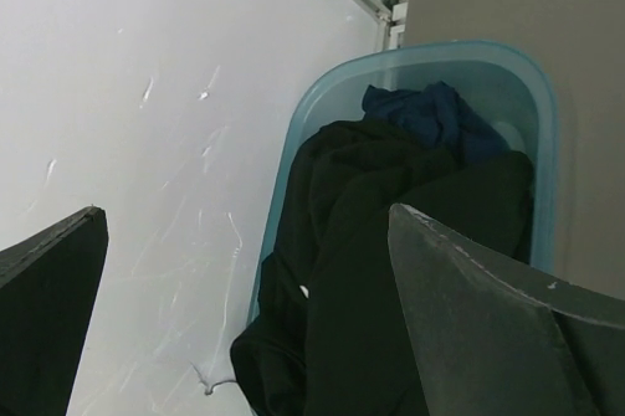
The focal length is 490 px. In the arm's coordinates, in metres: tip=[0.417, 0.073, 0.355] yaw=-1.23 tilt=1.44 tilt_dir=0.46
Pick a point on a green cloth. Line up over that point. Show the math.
Green cloth: at (323, 363)
Spot straight below the gripper: (561, 341)
Gap right in the picture ~ -0.138 m
Gap up in the picture ~ -0.013 m
Picture right, in the arm's axes = (cos(yaw), sin(yaw)) = (cos(-1.23), sin(-1.23)) = (0.334, -0.942)
Picture up, in the arm's axes = (-sin(yaw), cos(yaw)) = (0.942, 0.334)
Move = gap right * picture right + gap up * picture up = -0.138 * (0.334, -0.942) + (-0.013) * (0.942, 0.334) = (-0.058, 0.126) m
New position = tip + move = (0.417, 0.073) + (-0.058, 0.126) = (0.359, 0.199) m
Length of the move = sqrt((-0.058)**2 + 0.126**2) = 0.139 m
Lined up before moving (within 0.02 m)? 0.139 >= 0.02, so no
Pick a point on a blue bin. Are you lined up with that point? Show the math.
Blue bin: at (505, 87)
Spot straight below the gripper: (561, 341)
Gap right in the picture ~ 0.029 m, ignoring height (the point only appears left of the landing spot because of the viewpoint)
Gap up in the picture ~ 0.184 m
Picture right, in the arm's axes = (cos(yaw), sin(yaw)) = (cos(-1.23), sin(-1.23)) = (0.334, -0.942)
Picture up, in the arm's axes = (-sin(yaw), cos(yaw)) = (0.942, 0.334)
Move = gap right * picture right + gap up * picture up = 0.029 * (0.334, -0.942) + 0.184 * (0.942, 0.334) = (0.183, 0.034) m
New position = tip + move = (0.417, 0.073) + (0.183, 0.034) = (0.600, 0.107) m
Length of the move = sqrt(0.183**2 + 0.034**2) = 0.186 m
Lined up (within 0.02 m)? 0.186 >= 0.02, so no
